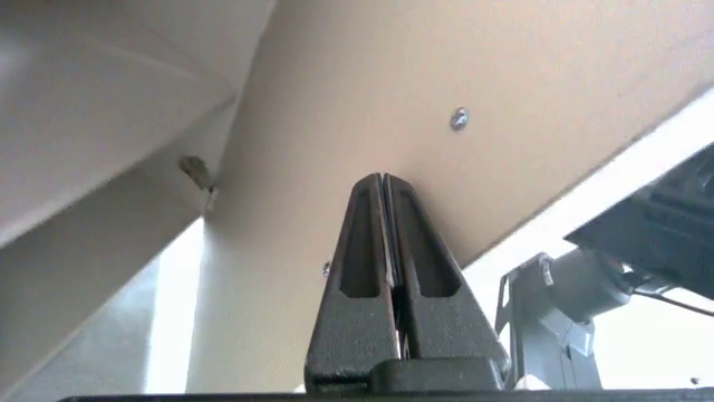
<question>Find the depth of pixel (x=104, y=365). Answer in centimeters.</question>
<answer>Around 59 centimeters.</answer>
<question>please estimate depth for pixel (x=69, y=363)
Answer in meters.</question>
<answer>Around 0.57 meters.</answer>
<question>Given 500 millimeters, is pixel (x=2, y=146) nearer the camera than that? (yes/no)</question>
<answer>Yes.</answer>
